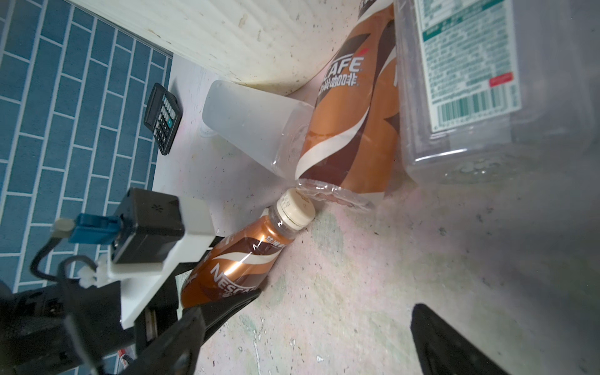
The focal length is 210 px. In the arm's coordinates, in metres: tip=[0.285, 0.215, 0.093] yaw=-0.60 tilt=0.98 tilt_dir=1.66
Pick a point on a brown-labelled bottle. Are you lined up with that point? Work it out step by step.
Brown-labelled bottle: pixel (236, 266)
Going straight down, the gripper lands at: (380, 291)
Error right in the picture ~ -0.099 m
Error up in the picture ~ 0.014 m
Picture right, in the arm's axes = (cos(yaw), sin(yaw)) = (cos(-0.60), sin(-0.60)) = (0.825, -0.565)
Picture up, in the arm's axes = (-sin(yaw), cos(yaw)) = (0.565, 0.825)
Move = error right * picture right + error up * picture up = -0.099 * (0.825, -0.565) + 0.014 * (0.565, 0.825) = (-0.074, 0.067) m
Goal = tip + move = (0.285, 0.215) + (-0.074, 0.067) = (0.211, 0.282) m
Distance to move = sqrt((-0.074)**2 + 0.067**2) = 0.100 m
Lined up (within 0.02 m)? 0.100 >= 0.02, so no
